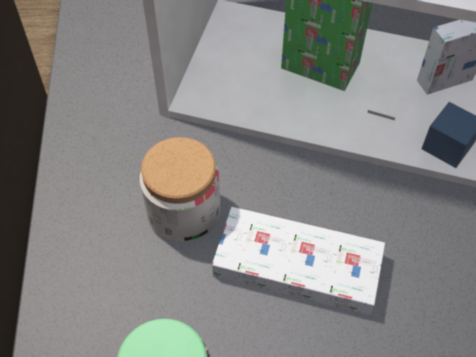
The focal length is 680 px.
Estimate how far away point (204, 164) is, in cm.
73.4
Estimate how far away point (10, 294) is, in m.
1.426
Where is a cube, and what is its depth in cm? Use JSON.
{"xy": [451, 134], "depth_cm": 80.1}
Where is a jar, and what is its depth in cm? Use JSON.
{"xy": [181, 189], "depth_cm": 71.6}
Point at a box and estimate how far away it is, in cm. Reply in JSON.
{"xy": [449, 56], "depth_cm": 84.7}
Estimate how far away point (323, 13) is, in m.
0.814
